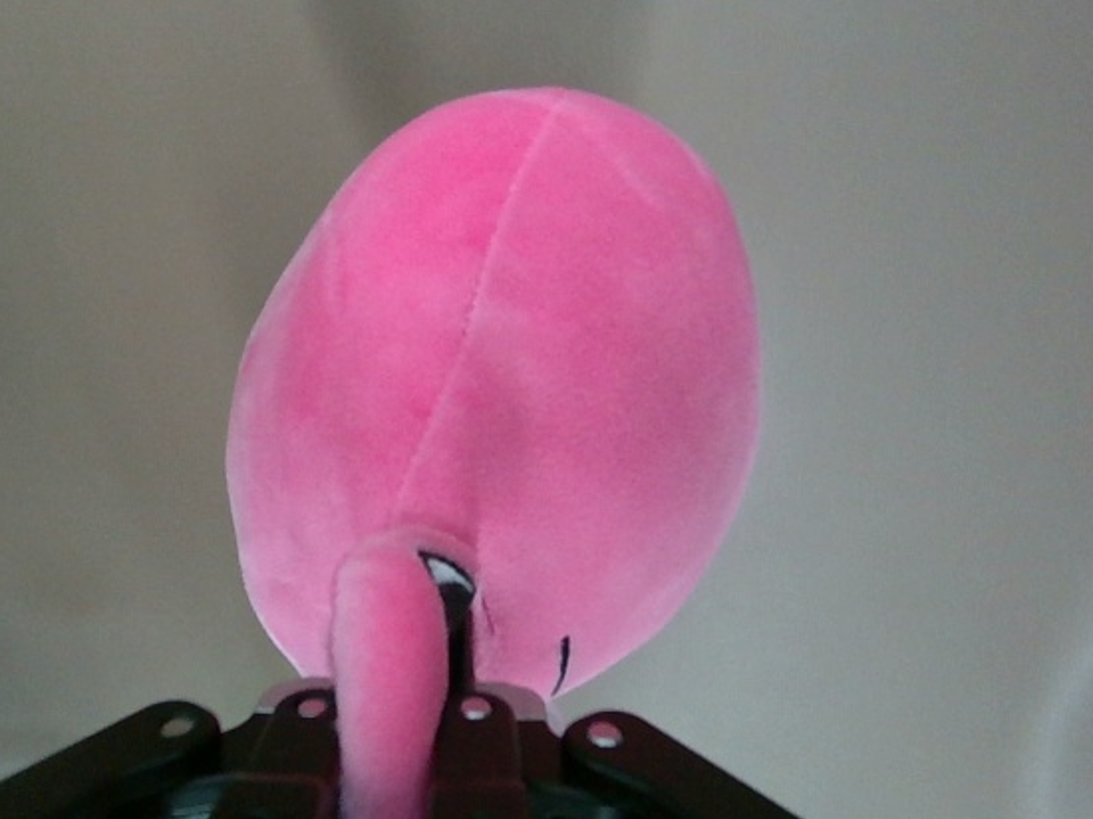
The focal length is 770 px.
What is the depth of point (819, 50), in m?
0.329
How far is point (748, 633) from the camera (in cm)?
50.9
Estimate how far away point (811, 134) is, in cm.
34.6
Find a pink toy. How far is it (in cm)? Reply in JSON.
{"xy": [499, 380], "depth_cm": 15.3}
